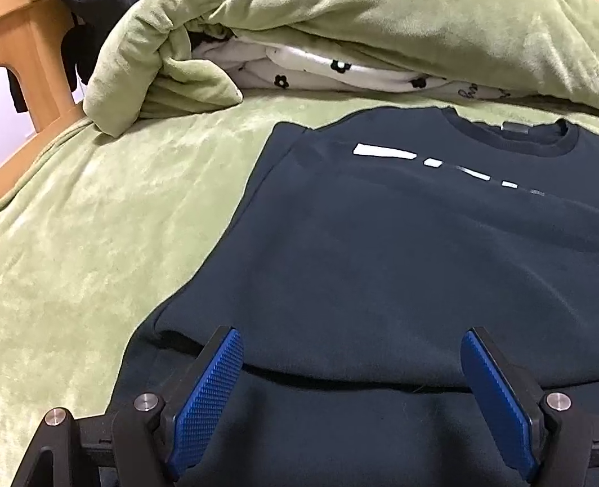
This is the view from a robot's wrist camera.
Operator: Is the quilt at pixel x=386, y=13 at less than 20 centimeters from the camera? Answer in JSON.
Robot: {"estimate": false}
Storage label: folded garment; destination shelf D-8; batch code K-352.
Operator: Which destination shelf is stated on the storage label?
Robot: The stated destination shelf is D-8.
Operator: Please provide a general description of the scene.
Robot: A dark long garment with a round neckline and a broken line of white marks lies on a soft, pale green cover. Bunched green bedding and a white fabric with dark flower shapes are behind it, with part of a wooden frame at the left. Two gripper fingers extend into view from the bottom of the image.
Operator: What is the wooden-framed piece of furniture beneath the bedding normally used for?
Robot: It is normally used for sleeping or resting.
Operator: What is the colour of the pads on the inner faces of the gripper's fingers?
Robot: Blue
